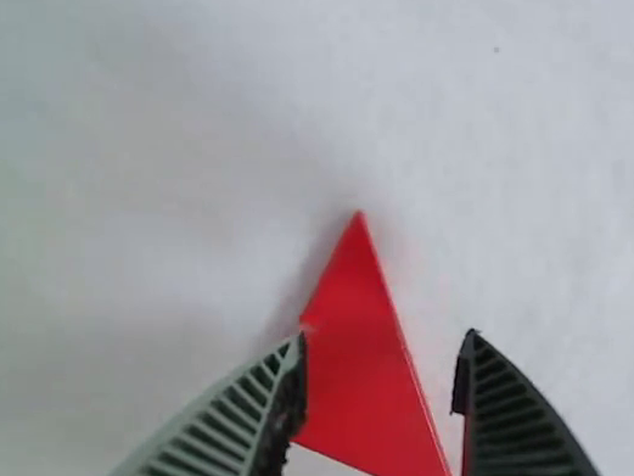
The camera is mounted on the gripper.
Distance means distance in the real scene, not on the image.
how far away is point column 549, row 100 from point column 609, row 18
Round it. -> 2 centimeters
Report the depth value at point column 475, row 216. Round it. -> 14 centimeters
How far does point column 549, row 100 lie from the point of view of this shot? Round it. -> 13 centimeters
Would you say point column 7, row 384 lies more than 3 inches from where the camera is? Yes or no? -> yes
